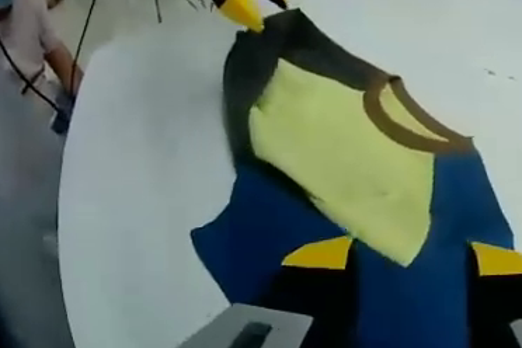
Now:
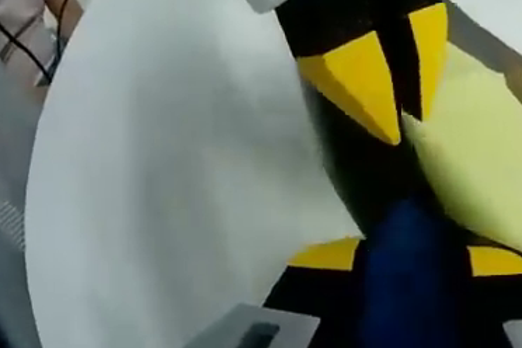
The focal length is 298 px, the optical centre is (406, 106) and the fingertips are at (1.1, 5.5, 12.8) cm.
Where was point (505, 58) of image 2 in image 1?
[370, 77]
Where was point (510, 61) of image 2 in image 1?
[373, 79]
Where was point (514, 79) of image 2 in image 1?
[371, 93]
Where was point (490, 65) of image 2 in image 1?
[353, 85]
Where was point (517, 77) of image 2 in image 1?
[374, 92]
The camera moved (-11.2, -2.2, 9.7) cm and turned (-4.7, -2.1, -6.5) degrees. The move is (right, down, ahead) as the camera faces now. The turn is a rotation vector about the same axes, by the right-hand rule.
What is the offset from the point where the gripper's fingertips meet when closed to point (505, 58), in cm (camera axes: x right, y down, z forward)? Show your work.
Match in image 1: (370, 77)
Lens distortion: small
Without the rotation = (370, 77) rotated by (4.7, 2.1, 6.5) degrees = (386, 49)
Parallax in x = 386 − 505 = -119 px
Pixels from centre = 386 − 406 = -20 px
Depth = (focal length × move right − pixels from centre × move ahead) ÷ parallax = (298 × (-11.2) − (-20) × 9.7) ÷ (-119) = (-3337.6 − (-194)) ÷ (-119) = -3143.6 ÷ (-119) = 26.4 cm
Right of the camera ≈ 9.2 cm
Down from the camera ≈ -4.5 cm
Offset = (right, down, depth) − fingertips = (9.2, -4.5, 26.4) − (1.1, 5.5, 12.8) = (8.1, -10.0, 13.6) cm
Would the fingertips close on that exact spot? no
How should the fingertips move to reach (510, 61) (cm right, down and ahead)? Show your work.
Match in image 1: (373, 79)
Lens distortion: small
Without the rotation = (373, 79) rotated by (4.7, 2.1, 6.5) degrees = (388, 51)
Parallax in x = 388 − 510 = -122 px
Pixels from centre = 388 − 406 = -18 px
Depth = (focal length × move right − pixels from centre × move ahead) ÷ parallax = (298 × (-11.2) − (-18) × 9.7) ÷ (-122) = (-3337.6 − (-174.6)) ÷ (-122) = -3163 ÷ (-122) = 25.9 cm
Right of the camera ≈ 9.4 cm
Down from the camera ≈ -4.2 cm
Offset = (right, down, depth) − fingertips = (9.4, -4.2, 25.9) − (1.1, 5.5, 12.8) = (8.3, -9.7, 13.1) cm
Would the fingertips close on that exact spot? no
